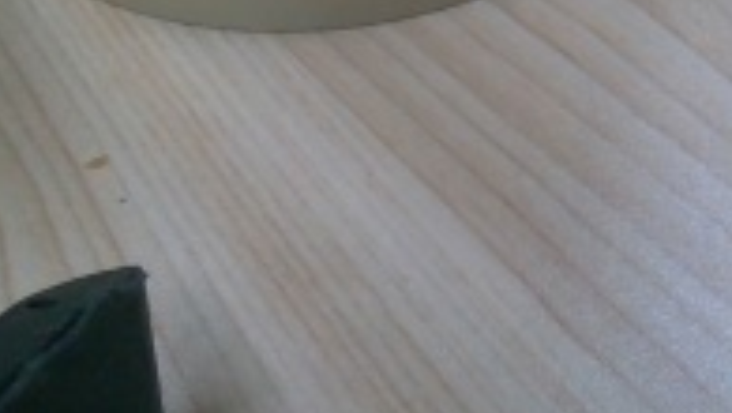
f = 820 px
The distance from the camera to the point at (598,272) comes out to 101 mm.
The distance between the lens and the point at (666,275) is 100 mm.
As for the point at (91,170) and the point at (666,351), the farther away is the point at (91,170).
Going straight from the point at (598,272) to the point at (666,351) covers 13 mm.
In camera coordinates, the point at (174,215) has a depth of 114 mm.
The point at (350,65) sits 123 mm from the camera.
